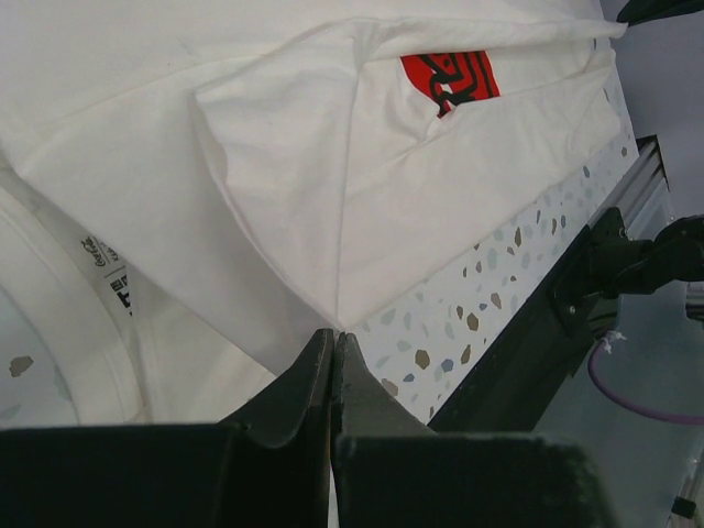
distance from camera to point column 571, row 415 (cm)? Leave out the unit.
49.4

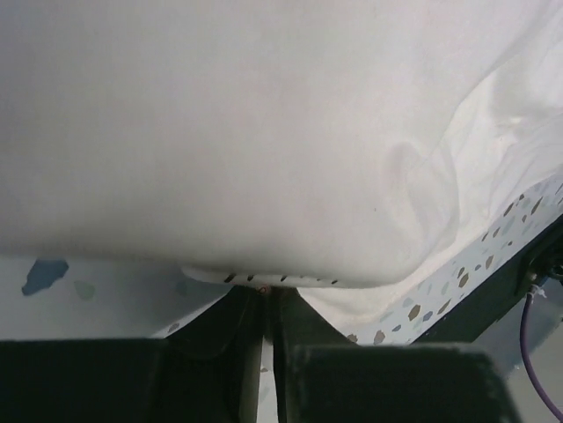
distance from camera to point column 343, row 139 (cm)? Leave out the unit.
13.9

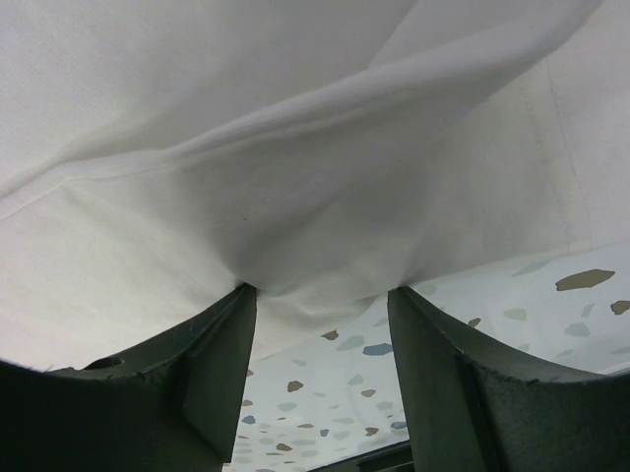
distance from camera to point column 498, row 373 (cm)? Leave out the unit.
6.1

